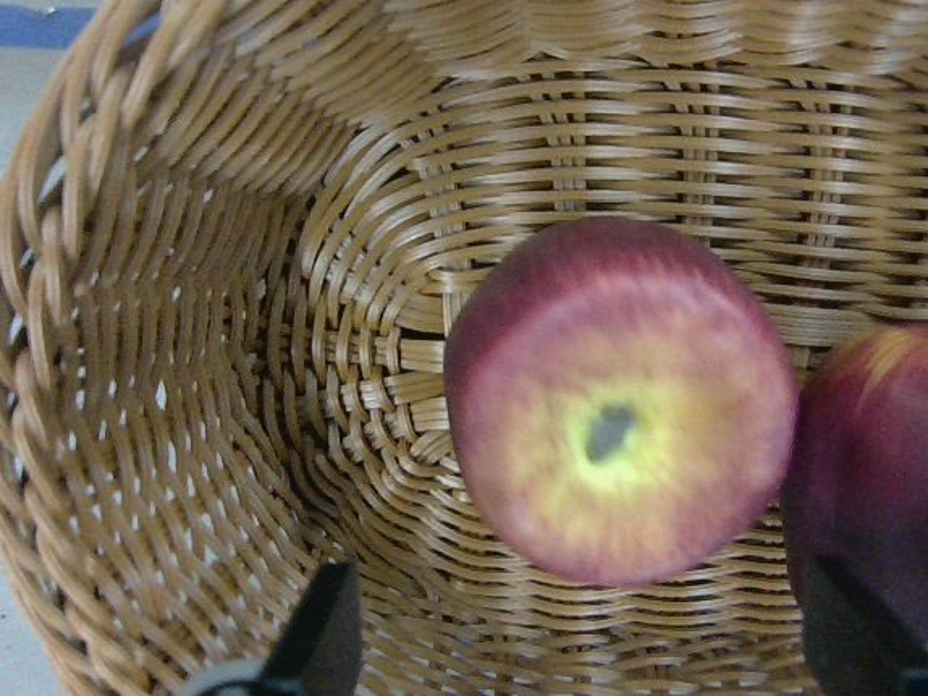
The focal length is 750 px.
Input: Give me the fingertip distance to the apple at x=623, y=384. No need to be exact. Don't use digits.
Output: fifty-one millimetres
